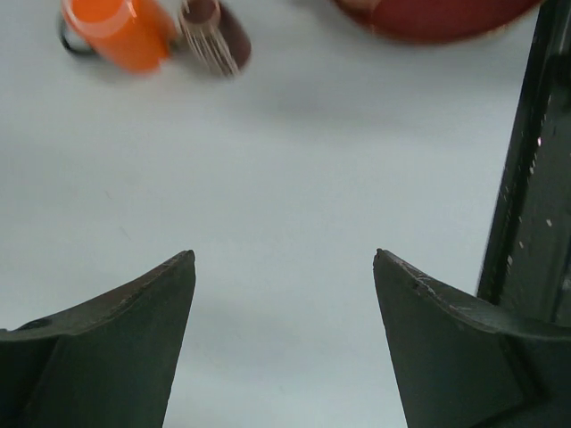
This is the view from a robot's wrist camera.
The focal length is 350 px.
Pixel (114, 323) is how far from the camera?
80 millimetres
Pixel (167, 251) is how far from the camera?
431 millimetres
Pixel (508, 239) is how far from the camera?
388 millimetres
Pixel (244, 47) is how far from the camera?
396 millimetres
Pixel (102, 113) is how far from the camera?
443 millimetres
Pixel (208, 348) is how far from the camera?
424 millimetres
